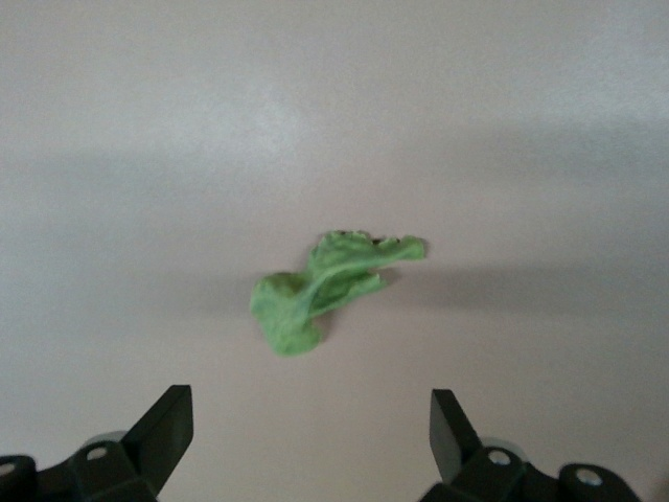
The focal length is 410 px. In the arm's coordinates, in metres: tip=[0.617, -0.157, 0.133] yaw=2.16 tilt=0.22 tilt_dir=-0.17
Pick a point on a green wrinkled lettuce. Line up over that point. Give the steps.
Green wrinkled lettuce: pixel (329, 288)
Spot straight below the gripper: (348, 305)
Error right in the image ~ -0.013 m
Error up in the image ~ 0.013 m
Image right, in the arm's axes = (cos(yaw), sin(yaw)) = (cos(2.16), sin(2.16)) = (-0.556, 0.831)
Image up, in the arm's axes = (-sin(yaw), cos(yaw)) = (-0.831, -0.556)
Move = error right * image right + error up * image up = -0.013 * (-0.556, 0.831) + 0.013 * (-0.831, -0.556) = (-0.004, -0.018) m
Goal = tip + move = (0.617, -0.157) + (-0.004, -0.018) = (0.613, -0.175) m
Length of the move = sqrt((-0.004)**2 + (-0.018)**2) = 0.018 m
Already lined up (within 0.02 m)? 0.018 < 0.02, so yes
